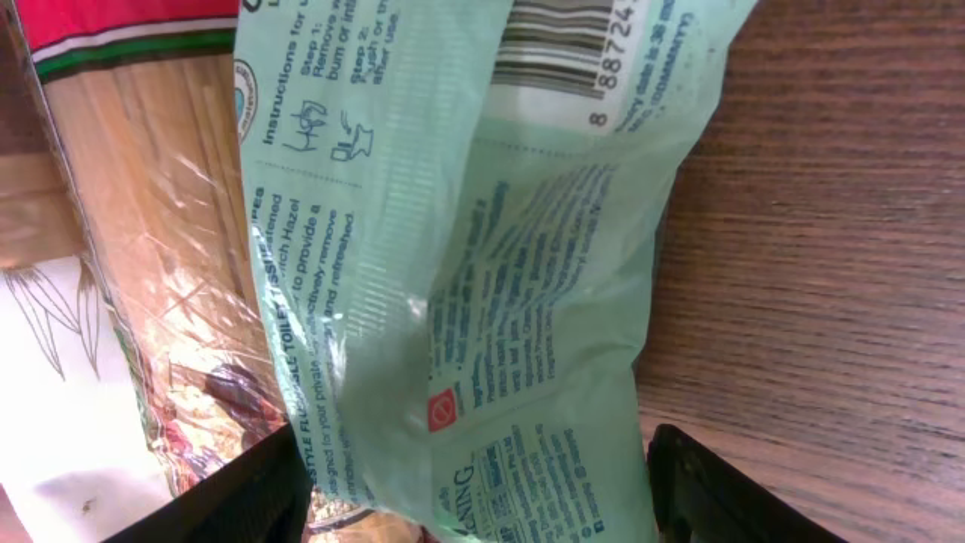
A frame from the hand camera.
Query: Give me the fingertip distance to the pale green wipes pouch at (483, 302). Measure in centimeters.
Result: approximately 3.9 centimeters
